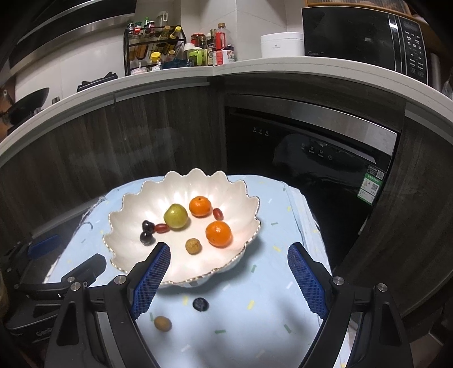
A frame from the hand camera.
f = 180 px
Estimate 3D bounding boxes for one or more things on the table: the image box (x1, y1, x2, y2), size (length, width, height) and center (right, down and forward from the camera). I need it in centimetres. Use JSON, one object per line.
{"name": "blueberry", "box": [140, 231, 154, 246], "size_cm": [2.6, 1.3, 2.9], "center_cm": [-14.9, 10.5, 29.6]}

